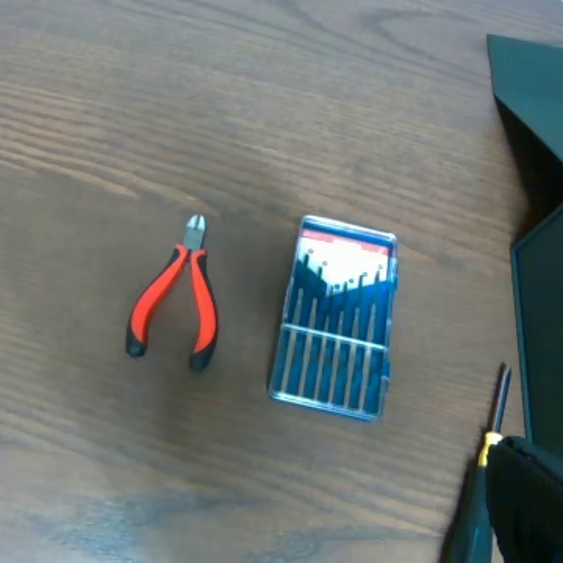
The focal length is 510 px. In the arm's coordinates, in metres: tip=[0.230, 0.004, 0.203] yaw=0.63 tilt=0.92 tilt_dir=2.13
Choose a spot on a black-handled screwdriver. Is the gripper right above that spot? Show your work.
Black-handled screwdriver: pixel (471, 534)
Going straight down, the gripper lands at: (196, 507)
Gap right in the picture ≈ 0.157 m
Gap up in the picture ≈ -0.012 m
Picture right, in the arm's axes = (cos(yaw), sin(yaw)) = (cos(0.63), sin(0.63)) = (0.808, 0.589)
Picture up, in the arm's axes = (-sin(yaw), cos(yaw)) = (-0.589, 0.808)
Move = gap right * picture right + gap up * picture up = 0.157 * (0.808, 0.589) + (-0.012) * (-0.589, 0.808) = (0.134, 0.083) m
Target = tip + move = (0.230, 0.004) + (0.134, 0.083) = (0.364, 0.087) m
Distance to move = sqrt(0.134^2 + 0.083^2) = 0.158 m
Lined up (within 0.02 m)? 0.158 >= 0.02, so no
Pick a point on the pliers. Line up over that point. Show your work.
Pliers: pixel (190, 252)
Going straight down, the gripper lands at: (196, 507)
Gap right in the picture ≈ -0.012 m
Gap up in the picture ≈ 0.160 m
Picture right, in the arm's axes = (cos(yaw), sin(yaw)) = (cos(0.63), sin(0.63)) = (0.808, 0.589)
Picture up, in the arm's axes = (-sin(yaw), cos(yaw)) = (-0.589, 0.808)
Move = gap right * picture right + gap up * picture up = -0.012 * (0.808, 0.589) + 0.160 * (-0.589, 0.808) = (-0.104, 0.122) m
Target = tip + move = (0.230, 0.004) + (-0.104, 0.122) = (0.126, 0.126) m
Distance to move = sqrt((-0.104)^2 + 0.122^2) = 0.160 m
Already lined up (within 0.02 m)? 0.160 >= 0.02, so no
